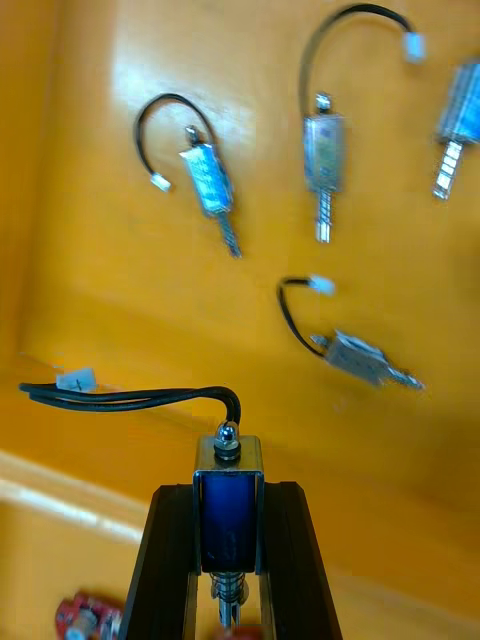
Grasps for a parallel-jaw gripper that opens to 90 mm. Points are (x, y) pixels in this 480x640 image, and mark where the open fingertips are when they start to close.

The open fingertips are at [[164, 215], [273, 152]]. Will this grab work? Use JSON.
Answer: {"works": true}

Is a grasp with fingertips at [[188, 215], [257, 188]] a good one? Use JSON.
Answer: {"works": true}

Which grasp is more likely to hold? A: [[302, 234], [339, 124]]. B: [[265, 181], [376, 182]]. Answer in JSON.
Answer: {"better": "B", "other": "finger_hits_object"}

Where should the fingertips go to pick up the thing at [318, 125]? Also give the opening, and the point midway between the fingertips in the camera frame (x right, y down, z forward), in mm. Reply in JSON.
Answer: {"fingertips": [[281, 183], [360, 181]], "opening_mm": 35, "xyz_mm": [41, -58, 178]}

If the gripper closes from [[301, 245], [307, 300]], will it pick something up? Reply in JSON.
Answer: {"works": true}

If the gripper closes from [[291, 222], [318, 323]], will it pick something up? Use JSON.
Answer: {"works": true}

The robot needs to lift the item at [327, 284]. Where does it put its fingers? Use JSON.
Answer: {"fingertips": [[304, 245], [308, 300]]}

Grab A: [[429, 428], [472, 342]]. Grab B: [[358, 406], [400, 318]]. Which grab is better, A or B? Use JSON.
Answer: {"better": "B", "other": "misses"}

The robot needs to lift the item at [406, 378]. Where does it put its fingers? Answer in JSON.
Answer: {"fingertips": [[349, 388], [381, 327]]}

